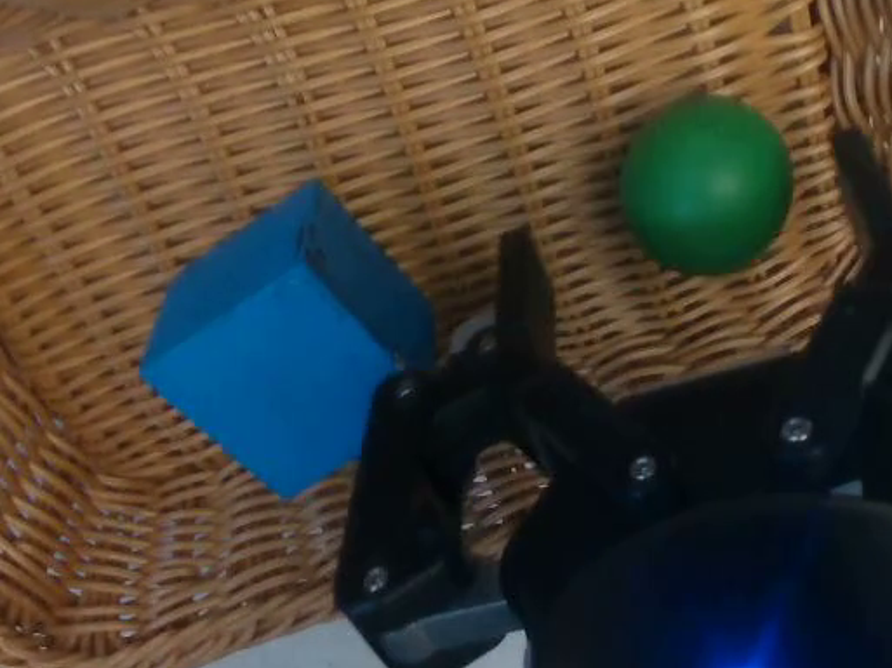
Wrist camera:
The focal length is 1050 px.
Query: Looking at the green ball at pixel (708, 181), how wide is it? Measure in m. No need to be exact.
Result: 0.04 meters
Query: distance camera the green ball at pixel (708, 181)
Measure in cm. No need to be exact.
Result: 25 centimeters
